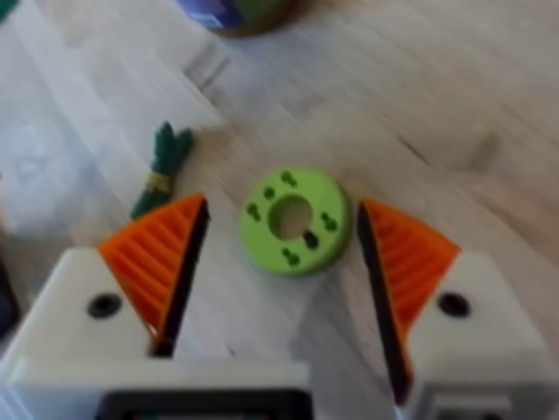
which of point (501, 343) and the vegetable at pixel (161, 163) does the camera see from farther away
vegetable at pixel (161, 163)

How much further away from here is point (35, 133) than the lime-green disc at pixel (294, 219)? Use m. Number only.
0.171

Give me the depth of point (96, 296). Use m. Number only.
0.150

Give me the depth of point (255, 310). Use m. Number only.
0.345

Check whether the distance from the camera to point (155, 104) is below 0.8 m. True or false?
True

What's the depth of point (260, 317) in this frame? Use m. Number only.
0.341

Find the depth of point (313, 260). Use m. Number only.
0.319

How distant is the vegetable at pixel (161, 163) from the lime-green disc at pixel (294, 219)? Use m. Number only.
0.143

